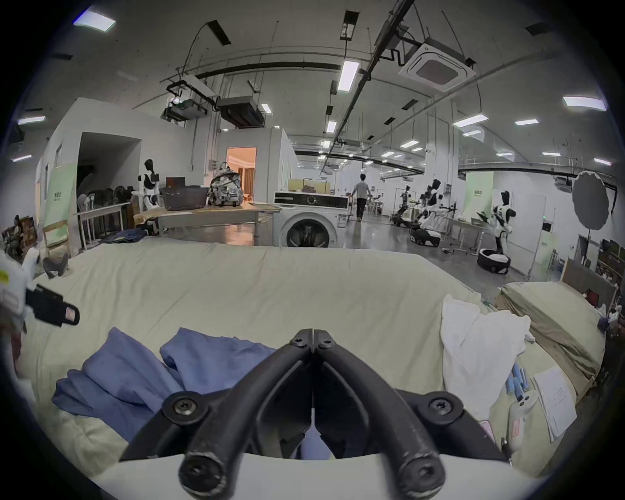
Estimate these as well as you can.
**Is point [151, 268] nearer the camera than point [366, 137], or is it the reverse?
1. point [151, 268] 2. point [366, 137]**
1

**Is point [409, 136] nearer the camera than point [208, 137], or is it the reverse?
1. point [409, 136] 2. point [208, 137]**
2

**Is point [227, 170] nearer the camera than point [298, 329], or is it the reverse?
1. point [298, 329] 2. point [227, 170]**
1

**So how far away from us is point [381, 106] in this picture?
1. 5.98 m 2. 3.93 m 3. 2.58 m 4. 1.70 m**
1

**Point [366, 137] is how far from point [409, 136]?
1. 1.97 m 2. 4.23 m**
1

